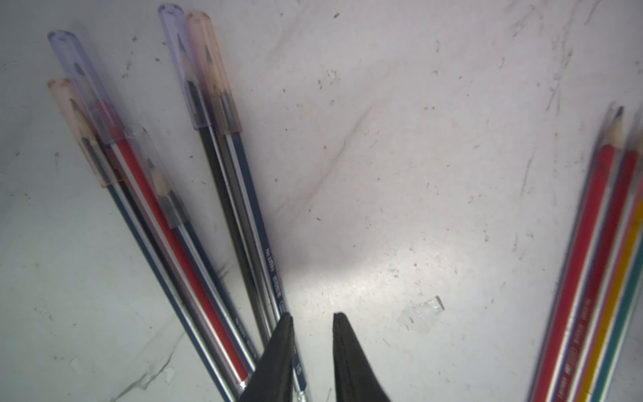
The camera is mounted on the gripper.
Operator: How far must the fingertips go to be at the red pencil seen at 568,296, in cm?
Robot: 13.3 cm.
